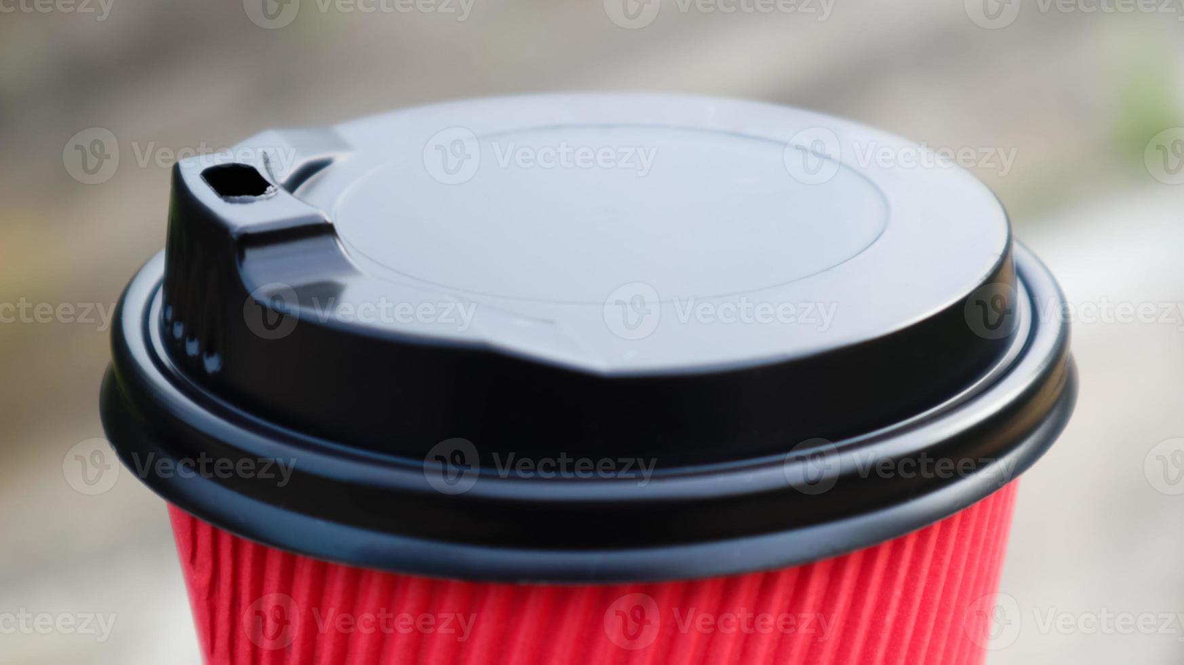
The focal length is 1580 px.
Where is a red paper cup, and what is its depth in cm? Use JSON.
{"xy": [607, 619], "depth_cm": 14.4}
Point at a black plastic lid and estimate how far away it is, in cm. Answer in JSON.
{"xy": [586, 336], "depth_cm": 14.4}
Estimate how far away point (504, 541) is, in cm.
13.8
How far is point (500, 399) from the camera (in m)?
0.139
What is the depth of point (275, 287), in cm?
14.8
